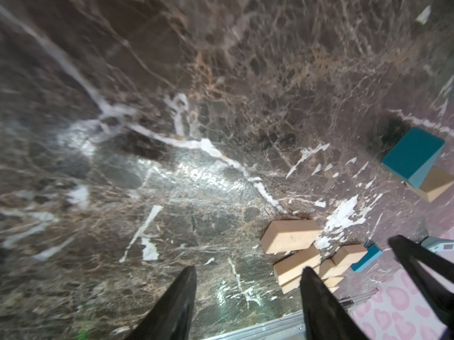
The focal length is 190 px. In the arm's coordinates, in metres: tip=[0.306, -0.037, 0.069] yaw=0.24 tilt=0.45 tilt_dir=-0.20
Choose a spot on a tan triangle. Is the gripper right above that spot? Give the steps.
Tan triangle: at (434, 185)
Where the gripper would land: (216, 198)
Offset right in the image ≈ 0.249 m
Offset up in the image ≈ -0.053 m, ignoring height (the point only appears above the landing spot because of the viewpoint)
Image right, in the arm's axes = (cos(yaw), sin(yaw)) = (cos(0.24), sin(0.24)) = (0.971, 0.238)
Image up, in the arm's axes = (-sin(yaw), cos(yaw)) = (-0.238, 0.971)
Move = offset right × image right + offset up × image up = 0.249 × (0.971, 0.238) + (-0.053) × (-0.238, 0.971) = (0.254, 0.008) m
Goal = tip + move = (0.306, -0.037) + (0.254, 0.008) = (0.560, -0.029) m
Length of the move = √(0.254² + 0.008²) = 0.254 m
Lined up (within 0.02 m)? 0.254 ≥ 0.02, so no
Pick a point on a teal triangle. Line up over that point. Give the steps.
Teal triangle: at (412, 153)
Where the gripper would land: (216, 198)
Offset right in the image ≈ 0.181 m
Offset up in the image ≈ 0.002 m
Image right, in the arm's axes = (cos(yaw), sin(yaw)) = (cos(0.24), sin(0.24)) = (0.971, 0.238)
Image up, in the arm's axes = (-sin(yaw), cos(yaw)) = (-0.238, 0.971)
Move = offset right × image right + offset up × image up = 0.181 × (0.971, 0.238) + 0.002 × (-0.238, 0.971) = (0.175, 0.045) m
Goal = tip + move = (0.306, -0.037) + (0.175, 0.045) = (0.481, 0.008) m
Length of the move = √(0.175² + 0.045²) = 0.181 m
Already lined up (within 0.02 m)? 0.181 ≥ 0.02, so no
